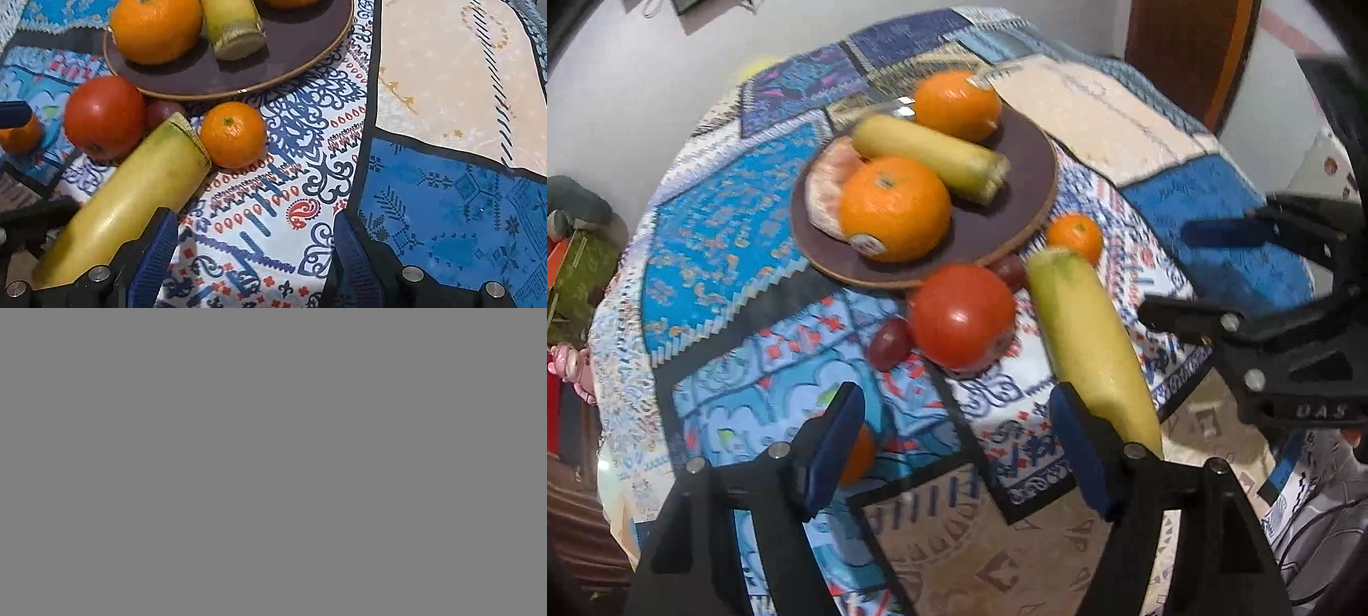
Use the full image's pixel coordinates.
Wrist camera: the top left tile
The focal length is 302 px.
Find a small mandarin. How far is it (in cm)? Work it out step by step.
Location: (232, 134)
Edge pixels: (218, 104), (251, 165)
Size in the image = √((251 − 218)² + (165 − 104)²) = 69 px
Physical size ≈ 3.4 cm
Depth = focal length × physical size ÷ size in the image = 302 × 3.4 ÷ 69 = 14.9 cm
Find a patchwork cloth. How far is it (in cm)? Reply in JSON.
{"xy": [457, 62], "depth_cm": 18.6}
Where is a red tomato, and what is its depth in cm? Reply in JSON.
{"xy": [104, 116], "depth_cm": 14.4}
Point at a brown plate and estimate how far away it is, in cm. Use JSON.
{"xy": [301, 53], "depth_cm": 18.0}
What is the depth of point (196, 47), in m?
0.21
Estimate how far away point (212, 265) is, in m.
0.13
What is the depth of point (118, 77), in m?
0.16
